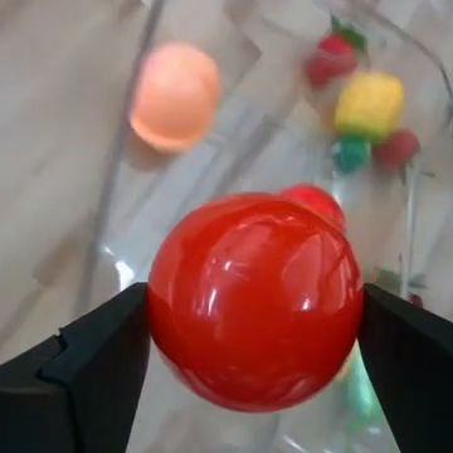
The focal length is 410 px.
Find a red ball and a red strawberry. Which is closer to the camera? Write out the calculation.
Red ball: pixel (254, 287), depth ≈ 8.4 cm
Red strawberry: pixel (332, 62), depth ≈ 30.4 cm
Depths: 8.4 < 30.4
Closer to the camera: red ball
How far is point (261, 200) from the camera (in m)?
0.095
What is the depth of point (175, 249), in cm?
9.2
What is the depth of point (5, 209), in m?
0.214
